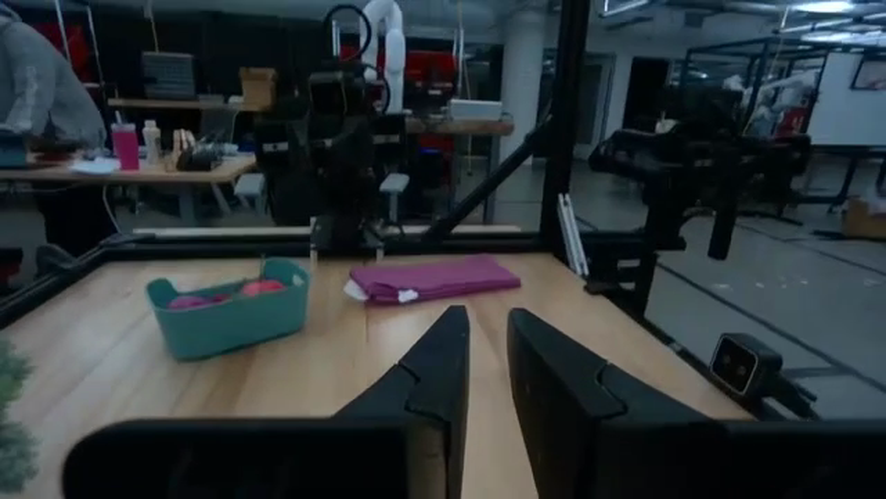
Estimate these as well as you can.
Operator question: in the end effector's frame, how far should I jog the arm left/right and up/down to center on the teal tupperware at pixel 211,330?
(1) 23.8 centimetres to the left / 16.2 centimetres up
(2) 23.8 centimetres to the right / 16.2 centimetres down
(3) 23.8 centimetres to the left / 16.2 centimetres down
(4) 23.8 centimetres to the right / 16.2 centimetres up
3
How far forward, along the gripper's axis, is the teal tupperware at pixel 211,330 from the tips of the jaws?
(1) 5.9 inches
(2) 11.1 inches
2
